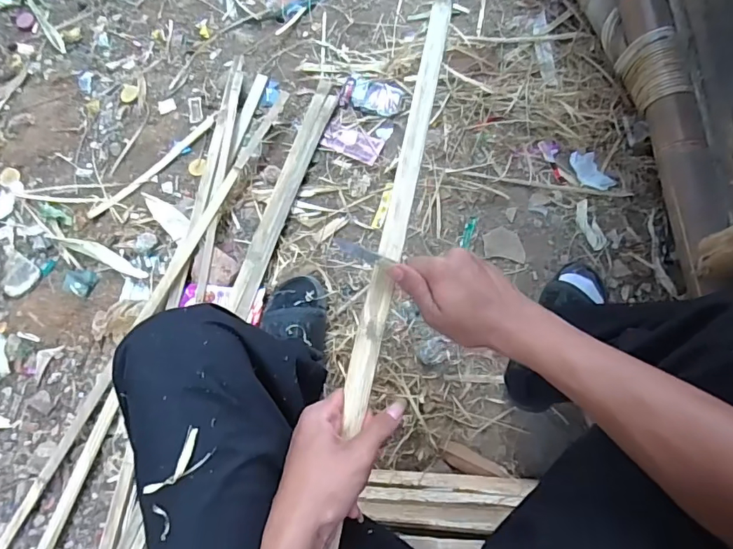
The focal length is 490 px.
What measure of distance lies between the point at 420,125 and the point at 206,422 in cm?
34.8

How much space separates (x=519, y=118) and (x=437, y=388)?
20.67 inches

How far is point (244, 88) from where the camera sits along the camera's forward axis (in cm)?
95.2

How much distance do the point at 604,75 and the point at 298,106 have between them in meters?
0.584

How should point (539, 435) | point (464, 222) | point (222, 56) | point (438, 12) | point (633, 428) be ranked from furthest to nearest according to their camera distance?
point (222, 56), point (464, 222), point (539, 435), point (438, 12), point (633, 428)

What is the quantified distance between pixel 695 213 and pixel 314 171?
61.1 cm

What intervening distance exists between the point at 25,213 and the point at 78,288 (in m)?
0.194

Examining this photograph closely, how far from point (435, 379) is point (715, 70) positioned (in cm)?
58.9

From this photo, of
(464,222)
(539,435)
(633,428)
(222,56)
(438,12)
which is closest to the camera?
(633,428)

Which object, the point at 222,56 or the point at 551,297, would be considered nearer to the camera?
the point at 551,297

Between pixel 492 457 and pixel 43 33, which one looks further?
pixel 43 33

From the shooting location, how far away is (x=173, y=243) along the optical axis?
2.942ft

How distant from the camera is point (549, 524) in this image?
0.389 meters

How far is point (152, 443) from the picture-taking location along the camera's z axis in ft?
1.169

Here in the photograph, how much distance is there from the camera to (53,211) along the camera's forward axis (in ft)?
3.028

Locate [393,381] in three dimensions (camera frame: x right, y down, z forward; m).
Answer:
(0.046, 0.181, 0.828)

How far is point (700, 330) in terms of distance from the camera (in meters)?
0.381

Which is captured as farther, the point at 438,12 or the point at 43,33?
the point at 43,33

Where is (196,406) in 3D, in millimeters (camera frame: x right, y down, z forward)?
(-123, 96, 353)

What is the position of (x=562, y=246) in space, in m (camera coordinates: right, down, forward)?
(0.347, -0.050, 0.863)

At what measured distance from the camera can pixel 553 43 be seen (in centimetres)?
95.4

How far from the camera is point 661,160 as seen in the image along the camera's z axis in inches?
24.95

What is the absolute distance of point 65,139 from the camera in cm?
96.4
